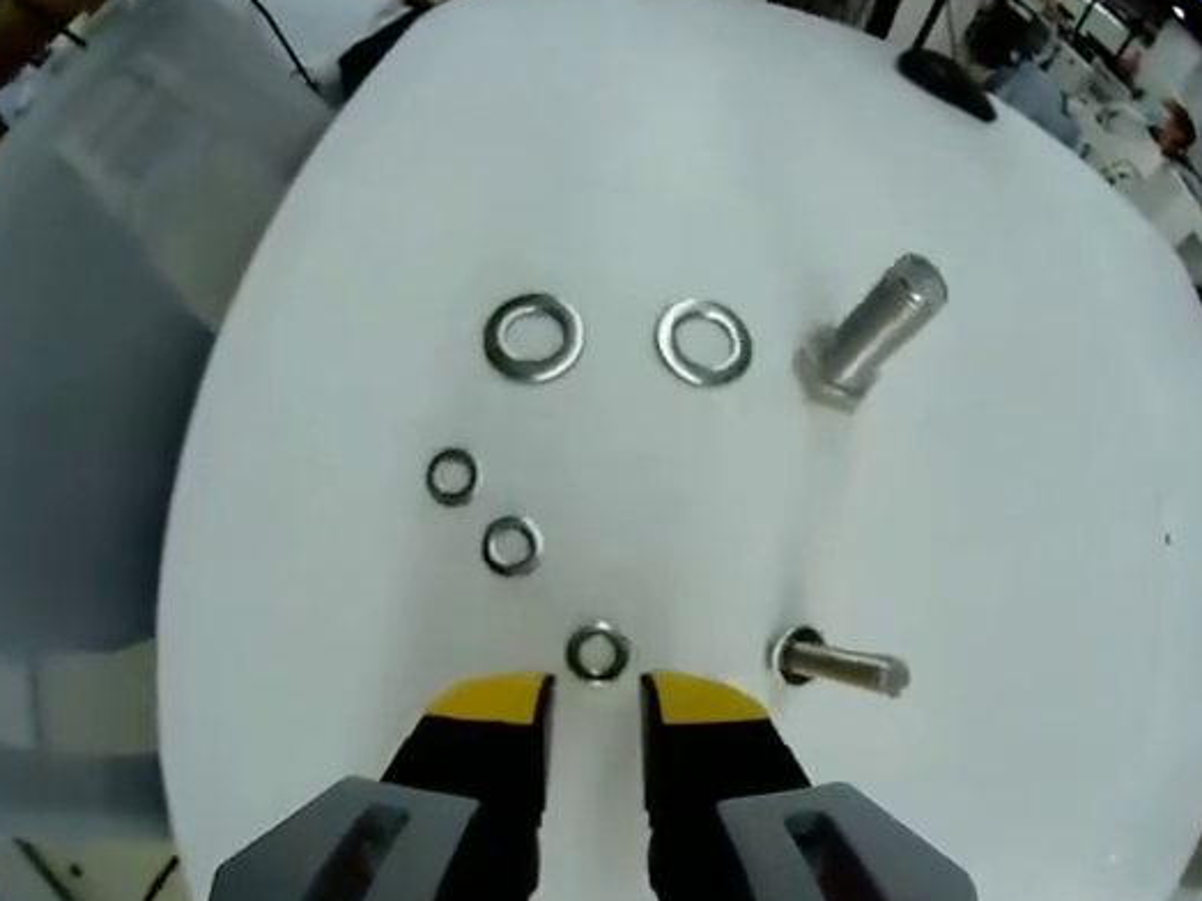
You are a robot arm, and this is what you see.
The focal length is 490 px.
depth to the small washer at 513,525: 6 in.
